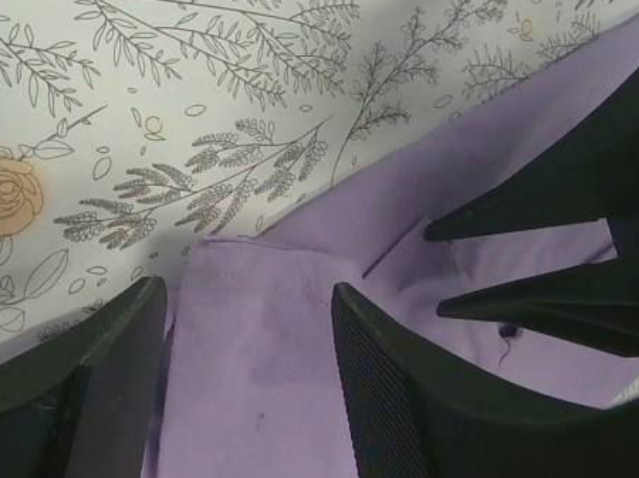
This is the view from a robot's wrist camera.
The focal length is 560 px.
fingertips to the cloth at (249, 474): 12.4 centimetres
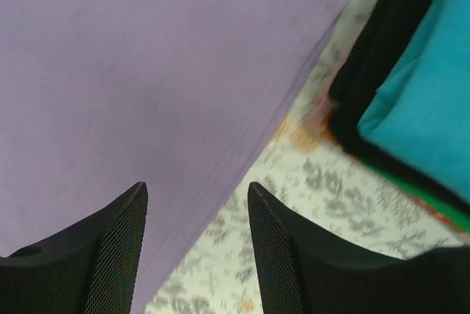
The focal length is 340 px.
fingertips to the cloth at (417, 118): 14.7 centimetres
